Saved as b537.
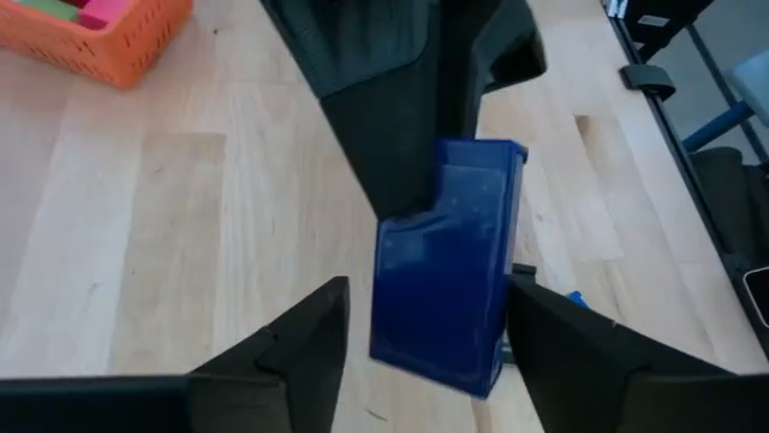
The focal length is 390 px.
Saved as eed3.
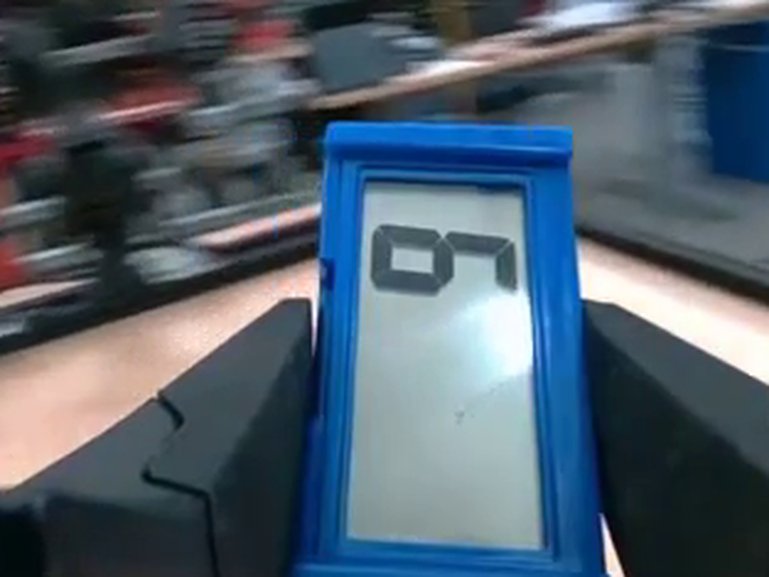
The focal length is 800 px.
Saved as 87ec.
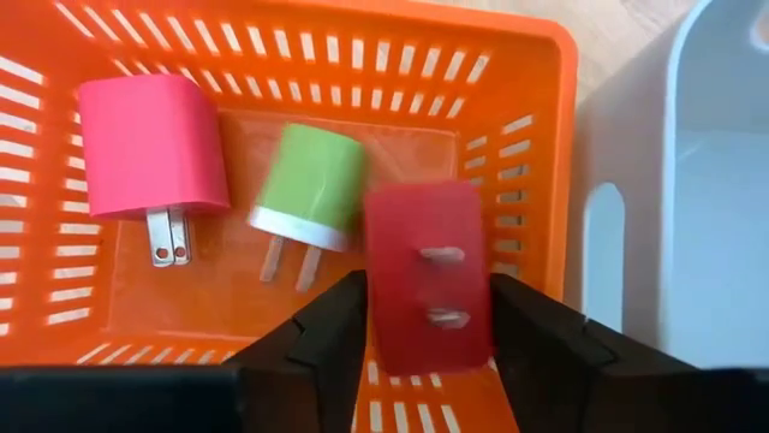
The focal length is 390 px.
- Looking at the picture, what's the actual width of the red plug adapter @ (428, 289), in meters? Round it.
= 0.03
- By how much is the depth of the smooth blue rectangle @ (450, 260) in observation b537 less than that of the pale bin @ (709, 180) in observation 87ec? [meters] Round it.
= 0.07
